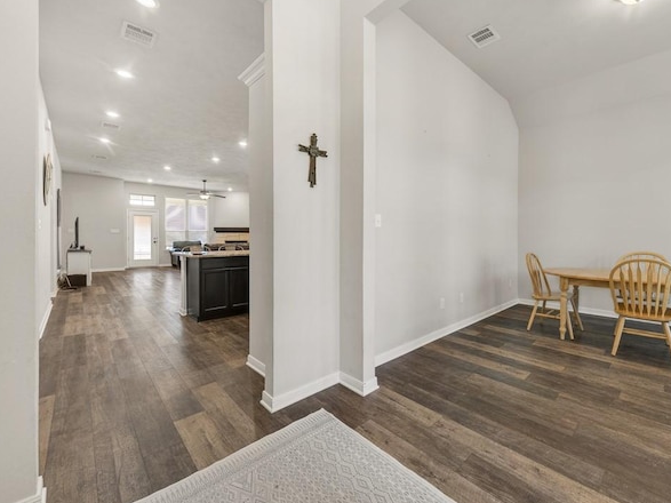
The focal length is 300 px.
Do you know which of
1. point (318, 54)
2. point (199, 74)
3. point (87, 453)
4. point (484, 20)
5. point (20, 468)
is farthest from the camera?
point (199, 74)

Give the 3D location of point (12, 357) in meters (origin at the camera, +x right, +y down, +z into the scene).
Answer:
(-1.26, 0.41, 1.15)

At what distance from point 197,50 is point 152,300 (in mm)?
4120

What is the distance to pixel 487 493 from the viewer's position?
133cm

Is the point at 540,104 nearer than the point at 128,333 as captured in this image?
No

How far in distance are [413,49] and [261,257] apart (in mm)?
2555

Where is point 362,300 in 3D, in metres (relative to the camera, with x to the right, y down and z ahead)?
(0.20, 0.36, 2.18)

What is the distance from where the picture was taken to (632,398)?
209 centimetres

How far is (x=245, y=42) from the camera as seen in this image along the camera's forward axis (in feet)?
9.39

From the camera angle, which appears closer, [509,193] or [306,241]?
[306,241]

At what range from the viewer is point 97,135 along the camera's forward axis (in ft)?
18.0

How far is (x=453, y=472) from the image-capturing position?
1.45 metres

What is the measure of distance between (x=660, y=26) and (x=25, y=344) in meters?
5.57

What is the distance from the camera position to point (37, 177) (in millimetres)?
1210

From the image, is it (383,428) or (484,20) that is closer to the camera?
(383,428)

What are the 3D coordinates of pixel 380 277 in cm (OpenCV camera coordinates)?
(40, 23, 269)

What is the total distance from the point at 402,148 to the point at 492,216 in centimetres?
216

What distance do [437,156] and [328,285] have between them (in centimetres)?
200

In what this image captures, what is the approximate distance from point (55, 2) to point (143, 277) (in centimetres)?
699

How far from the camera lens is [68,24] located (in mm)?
2587

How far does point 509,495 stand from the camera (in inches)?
51.8

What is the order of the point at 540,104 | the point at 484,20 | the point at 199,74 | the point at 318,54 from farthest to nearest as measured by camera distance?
the point at 540,104 → the point at 199,74 → the point at 484,20 → the point at 318,54

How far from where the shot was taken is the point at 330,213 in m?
2.28
